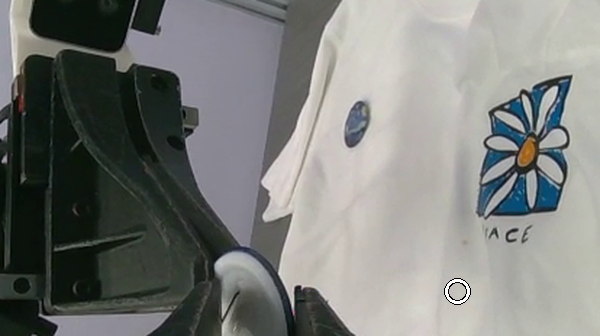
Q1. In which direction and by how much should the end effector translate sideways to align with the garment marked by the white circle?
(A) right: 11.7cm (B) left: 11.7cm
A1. (A) right: 11.7cm

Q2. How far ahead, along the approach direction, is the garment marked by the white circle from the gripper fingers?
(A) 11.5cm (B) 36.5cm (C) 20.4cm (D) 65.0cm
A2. (A) 11.5cm

